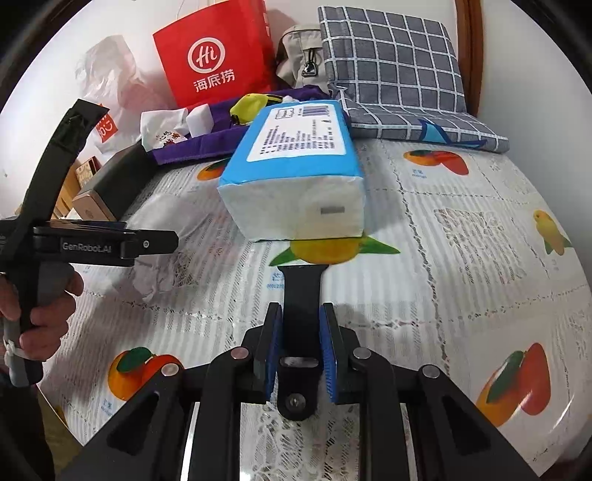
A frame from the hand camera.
| d_depth(the spot at pixel x=146, y=130, the spot at pixel x=367, y=145) | 2.2 inches. |
| range to the spot at pixel x=153, y=278 | 6.4 inches. |
| the spot at pixel x=190, y=331 camera distance | 5.2 inches. |
| est. distance the spot at pixel x=146, y=130 to the spot at pixel x=324, y=333 | 17.0 inches. |
| depth separation the spot at pixel x=324, y=333 to the spot at pixel x=428, y=288 | 1.3 inches. |
